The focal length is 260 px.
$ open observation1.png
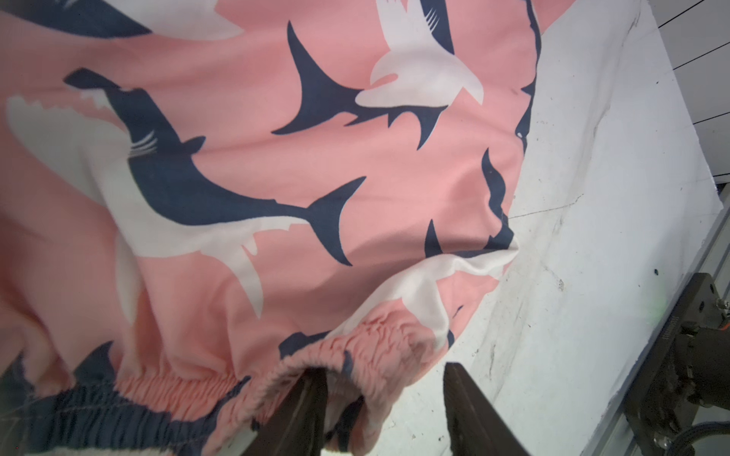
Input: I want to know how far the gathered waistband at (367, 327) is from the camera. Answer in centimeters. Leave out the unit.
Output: 8.7
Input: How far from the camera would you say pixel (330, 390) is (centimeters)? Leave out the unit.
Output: 8.2
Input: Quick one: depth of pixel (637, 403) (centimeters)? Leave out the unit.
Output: 21.8
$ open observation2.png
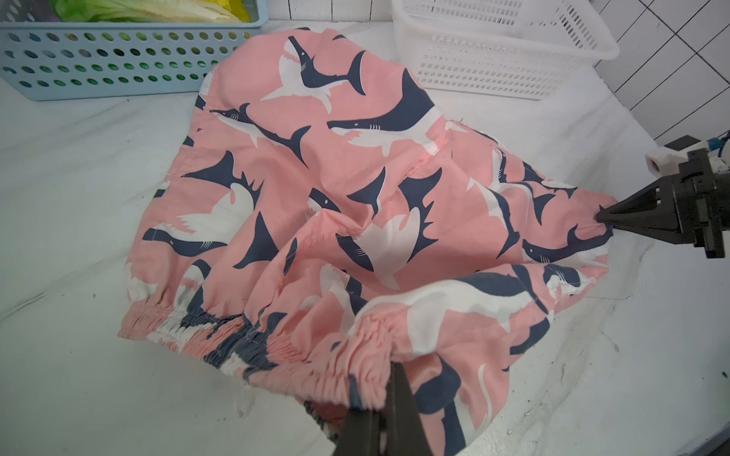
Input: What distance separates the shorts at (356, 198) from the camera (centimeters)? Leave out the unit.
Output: 21.0
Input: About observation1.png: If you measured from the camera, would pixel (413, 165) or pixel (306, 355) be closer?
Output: pixel (306, 355)
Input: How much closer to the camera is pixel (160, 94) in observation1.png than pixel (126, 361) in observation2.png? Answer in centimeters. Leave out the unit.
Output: 11.8
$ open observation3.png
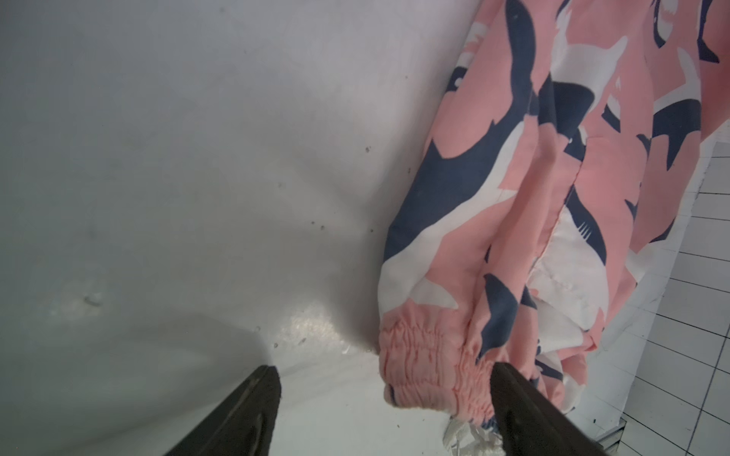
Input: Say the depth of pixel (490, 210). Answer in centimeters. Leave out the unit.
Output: 11.6
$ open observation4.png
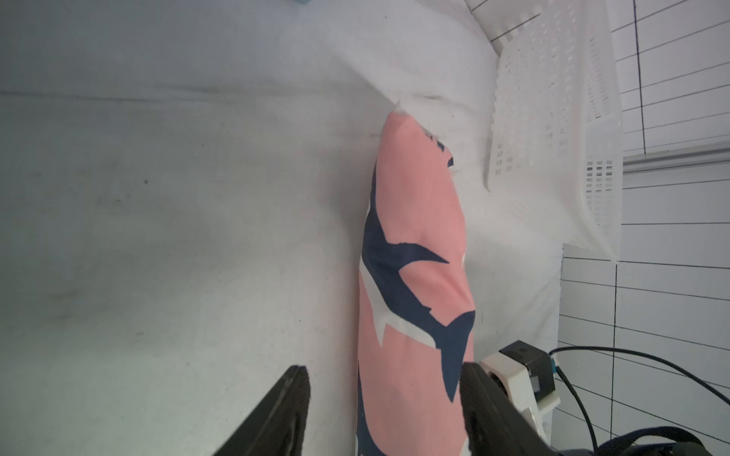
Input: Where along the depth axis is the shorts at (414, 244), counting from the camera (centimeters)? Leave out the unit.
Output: 15.7
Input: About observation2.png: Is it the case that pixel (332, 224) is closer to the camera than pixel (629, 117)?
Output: Yes
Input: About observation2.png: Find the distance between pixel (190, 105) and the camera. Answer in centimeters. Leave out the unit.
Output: 32.4
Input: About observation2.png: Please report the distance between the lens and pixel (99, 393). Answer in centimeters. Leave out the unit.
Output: 20.3
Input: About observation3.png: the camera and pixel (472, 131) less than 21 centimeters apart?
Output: Yes
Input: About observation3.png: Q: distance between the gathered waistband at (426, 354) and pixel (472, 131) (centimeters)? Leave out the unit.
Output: 8.9
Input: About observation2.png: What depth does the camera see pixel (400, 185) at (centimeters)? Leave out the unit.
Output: 21.7
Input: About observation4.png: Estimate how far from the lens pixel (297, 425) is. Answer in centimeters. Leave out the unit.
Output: 8.4
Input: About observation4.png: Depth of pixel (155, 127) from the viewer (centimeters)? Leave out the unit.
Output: 11.1
